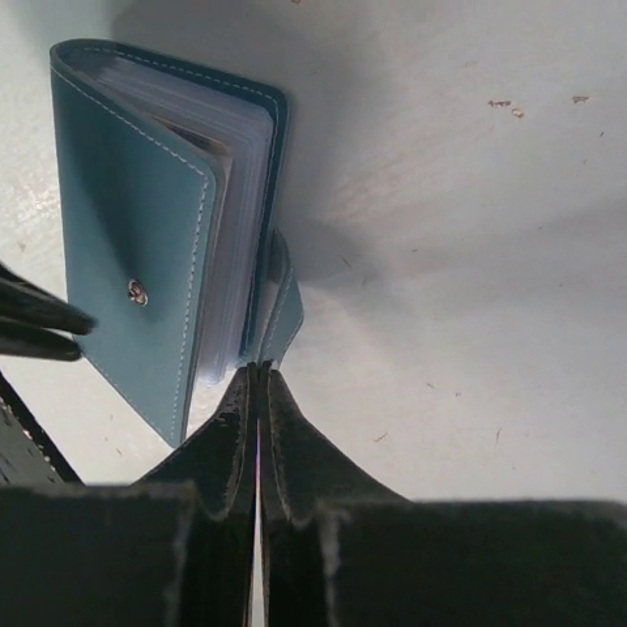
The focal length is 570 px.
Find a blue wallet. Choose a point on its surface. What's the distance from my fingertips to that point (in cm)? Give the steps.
Where the fingertips would meet: pixel (258, 377), depth ≈ 14.9 cm
Blue wallet: pixel (143, 229), depth ≈ 14.7 cm
Forward = object depth - fingertip depth = 14.7 - 14.9 = -0.2 cm
Right of the fingertips ≈ -3.0 cm
Down from the fingertips ≈ -3.9 cm
Straight-line distance = sqrt(forward^2 + right^2 + down^2) = sqrt((-0.2)^2 + (-3.0)^2 + (-3.9)^2) = 4.9 cm
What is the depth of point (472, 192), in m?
0.143
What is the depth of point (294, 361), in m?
0.203
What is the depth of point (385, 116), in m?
0.143
